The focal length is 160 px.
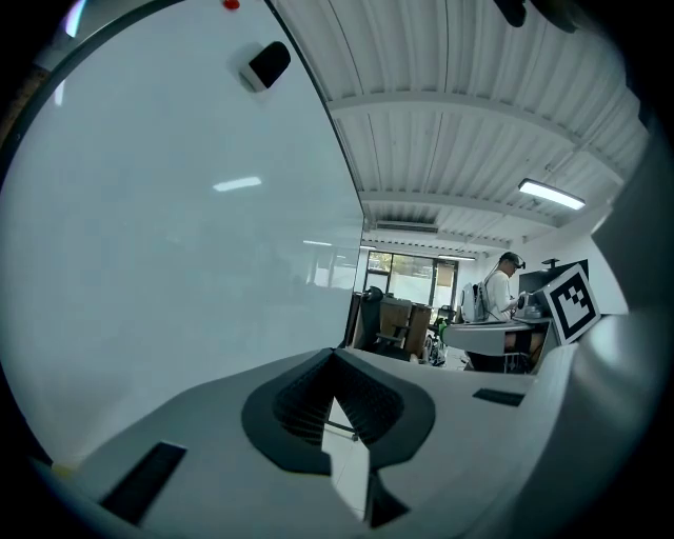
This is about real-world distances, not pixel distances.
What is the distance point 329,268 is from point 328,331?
0.285 metres

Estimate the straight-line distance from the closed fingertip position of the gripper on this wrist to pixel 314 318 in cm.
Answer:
41.6

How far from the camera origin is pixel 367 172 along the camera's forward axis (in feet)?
7.269

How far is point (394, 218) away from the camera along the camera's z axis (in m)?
3.547

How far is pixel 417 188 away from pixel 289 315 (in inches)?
114.41

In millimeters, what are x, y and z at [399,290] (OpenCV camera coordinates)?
(1772, 605, 4091)

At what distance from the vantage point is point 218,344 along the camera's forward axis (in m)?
0.187

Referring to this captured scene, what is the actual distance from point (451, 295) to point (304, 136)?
4.877 m

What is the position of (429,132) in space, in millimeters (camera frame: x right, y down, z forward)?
(1072, -1534, 1304)

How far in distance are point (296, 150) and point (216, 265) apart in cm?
28.1

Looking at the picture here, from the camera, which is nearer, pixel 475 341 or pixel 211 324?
pixel 475 341

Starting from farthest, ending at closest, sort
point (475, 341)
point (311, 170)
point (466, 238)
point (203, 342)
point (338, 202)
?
point (466, 238)
point (338, 202)
point (311, 170)
point (203, 342)
point (475, 341)

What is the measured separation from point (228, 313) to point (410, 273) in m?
4.416

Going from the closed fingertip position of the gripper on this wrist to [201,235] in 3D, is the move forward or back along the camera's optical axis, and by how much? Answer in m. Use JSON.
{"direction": "forward", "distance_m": 0.044}

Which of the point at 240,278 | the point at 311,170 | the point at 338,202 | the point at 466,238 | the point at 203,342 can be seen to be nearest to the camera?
the point at 203,342

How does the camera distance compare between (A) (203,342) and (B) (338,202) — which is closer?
(A) (203,342)

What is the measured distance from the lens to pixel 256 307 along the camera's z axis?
25.8cm

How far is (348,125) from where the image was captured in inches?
57.36

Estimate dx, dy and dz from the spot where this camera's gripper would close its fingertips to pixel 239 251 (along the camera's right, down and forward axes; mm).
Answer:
(-146, -78, 103)

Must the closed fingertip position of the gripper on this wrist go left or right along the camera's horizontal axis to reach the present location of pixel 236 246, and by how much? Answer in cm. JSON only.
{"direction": "left", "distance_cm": 14.7}

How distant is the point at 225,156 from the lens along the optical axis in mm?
158

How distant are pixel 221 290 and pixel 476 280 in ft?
17.183

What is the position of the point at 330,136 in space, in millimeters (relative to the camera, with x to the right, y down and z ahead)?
(-12, -422, 424)

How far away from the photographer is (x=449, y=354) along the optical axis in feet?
8.788

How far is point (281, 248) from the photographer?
306mm

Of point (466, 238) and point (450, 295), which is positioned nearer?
point (466, 238)

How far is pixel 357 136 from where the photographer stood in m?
1.592
